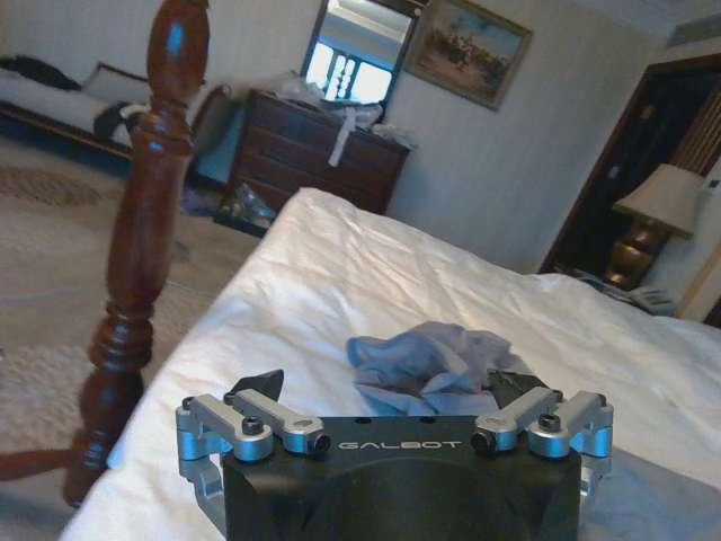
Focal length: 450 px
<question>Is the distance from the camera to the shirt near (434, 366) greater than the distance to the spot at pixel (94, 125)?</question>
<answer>no</answer>
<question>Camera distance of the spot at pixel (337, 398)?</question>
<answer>approximately 0.58 metres</answer>
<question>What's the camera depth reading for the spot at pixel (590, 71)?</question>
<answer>approximately 3.47 metres</answer>
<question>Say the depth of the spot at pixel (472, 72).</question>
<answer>approximately 3.44 metres</answer>
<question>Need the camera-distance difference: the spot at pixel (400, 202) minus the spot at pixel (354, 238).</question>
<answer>approximately 2.40 metres</answer>
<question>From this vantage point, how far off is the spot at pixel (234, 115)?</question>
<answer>approximately 3.37 metres</answer>
